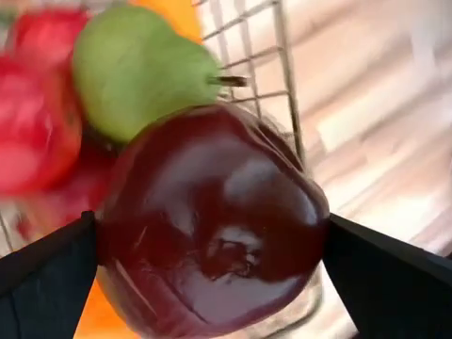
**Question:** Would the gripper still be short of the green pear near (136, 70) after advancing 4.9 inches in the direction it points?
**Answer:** No.

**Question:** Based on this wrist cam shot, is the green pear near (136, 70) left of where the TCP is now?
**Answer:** Yes.

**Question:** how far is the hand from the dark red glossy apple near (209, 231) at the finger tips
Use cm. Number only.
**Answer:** 3.0

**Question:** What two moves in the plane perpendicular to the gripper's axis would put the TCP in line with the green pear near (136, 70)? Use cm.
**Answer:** left: 3.7 and up: 4.9

